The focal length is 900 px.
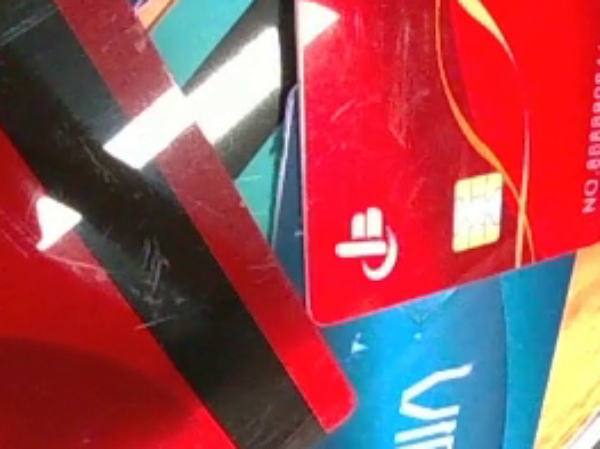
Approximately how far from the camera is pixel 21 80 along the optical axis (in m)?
0.091

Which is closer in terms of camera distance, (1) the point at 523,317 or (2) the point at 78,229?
(2) the point at 78,229

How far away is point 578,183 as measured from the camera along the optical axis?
0.434 ft

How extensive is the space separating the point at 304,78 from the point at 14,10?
3.2 centimetres

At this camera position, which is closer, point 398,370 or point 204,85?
point 204,85

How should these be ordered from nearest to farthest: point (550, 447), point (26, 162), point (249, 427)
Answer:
point (26, 162), point (249, 427), point (550, 447)

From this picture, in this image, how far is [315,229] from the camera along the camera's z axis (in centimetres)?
11.3

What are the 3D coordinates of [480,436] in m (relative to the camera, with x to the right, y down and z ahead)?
(0.029, 0.034, 0.142)

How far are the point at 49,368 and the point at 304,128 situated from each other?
1.54 inches

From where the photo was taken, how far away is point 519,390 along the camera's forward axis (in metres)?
0.143

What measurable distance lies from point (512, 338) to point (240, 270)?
51mm

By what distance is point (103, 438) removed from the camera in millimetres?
109

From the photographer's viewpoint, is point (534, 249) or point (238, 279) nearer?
point (238, 279)

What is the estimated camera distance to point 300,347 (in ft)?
0.387

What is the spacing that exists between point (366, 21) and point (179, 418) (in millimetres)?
53

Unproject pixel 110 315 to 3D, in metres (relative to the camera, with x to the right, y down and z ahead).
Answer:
(-0.021, 0.010, 0.104)

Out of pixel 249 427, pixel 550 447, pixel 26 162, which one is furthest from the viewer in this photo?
pixel 550 447

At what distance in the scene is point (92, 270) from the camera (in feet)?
0.331

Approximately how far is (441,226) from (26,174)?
0.055 meters

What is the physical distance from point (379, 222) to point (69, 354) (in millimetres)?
41

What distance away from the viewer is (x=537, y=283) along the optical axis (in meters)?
0.136

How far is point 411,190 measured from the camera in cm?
11.8

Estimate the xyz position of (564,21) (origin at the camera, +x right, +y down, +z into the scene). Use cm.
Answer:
(3.7, -2.8, 12.0)
